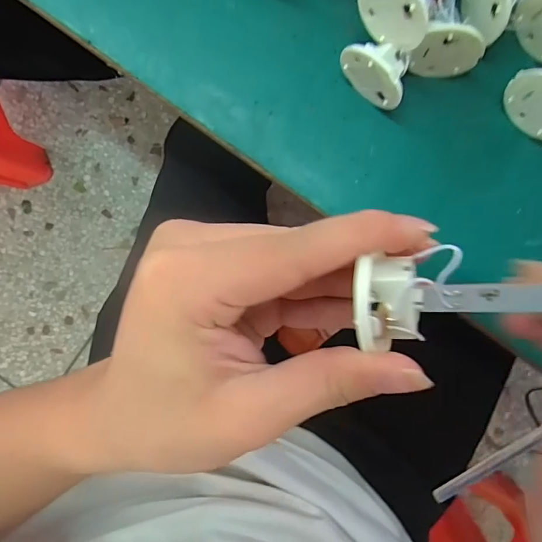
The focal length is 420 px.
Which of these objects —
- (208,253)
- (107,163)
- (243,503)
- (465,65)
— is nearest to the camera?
(208,253)

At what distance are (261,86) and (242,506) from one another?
0.889 feet

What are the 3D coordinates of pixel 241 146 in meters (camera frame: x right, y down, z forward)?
(-0.017, -0.072, 0.247)

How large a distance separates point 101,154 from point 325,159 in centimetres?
90.5

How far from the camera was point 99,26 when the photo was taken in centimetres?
24.8

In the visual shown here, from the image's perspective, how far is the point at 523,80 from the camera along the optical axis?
21.7cm

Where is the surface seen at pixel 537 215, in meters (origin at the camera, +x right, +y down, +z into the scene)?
(0.152, -0.031, 0.241)

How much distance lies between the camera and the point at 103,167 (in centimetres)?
100.5

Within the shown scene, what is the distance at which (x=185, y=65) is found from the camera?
0.245 metres

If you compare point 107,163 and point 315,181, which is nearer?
point 315,181

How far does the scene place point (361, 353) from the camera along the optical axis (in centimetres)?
13.0

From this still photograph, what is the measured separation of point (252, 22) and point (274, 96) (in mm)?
43

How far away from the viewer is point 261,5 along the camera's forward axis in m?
0.242

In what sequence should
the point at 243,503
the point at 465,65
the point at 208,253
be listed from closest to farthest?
the point at 208,253 → the point at 465,65 → the point at 243,503

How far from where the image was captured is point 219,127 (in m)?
0.247

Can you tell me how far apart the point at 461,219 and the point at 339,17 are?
133 millimetres

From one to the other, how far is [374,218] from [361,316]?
0.029 metres

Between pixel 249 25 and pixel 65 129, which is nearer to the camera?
pixel 249 25

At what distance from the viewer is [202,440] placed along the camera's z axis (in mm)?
135

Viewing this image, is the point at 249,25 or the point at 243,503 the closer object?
the point at 249,25

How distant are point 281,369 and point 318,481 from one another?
9.28 inches

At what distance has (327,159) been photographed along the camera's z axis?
24.5 centimetres

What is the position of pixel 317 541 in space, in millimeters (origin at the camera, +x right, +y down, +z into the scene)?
(32, 189, 297)
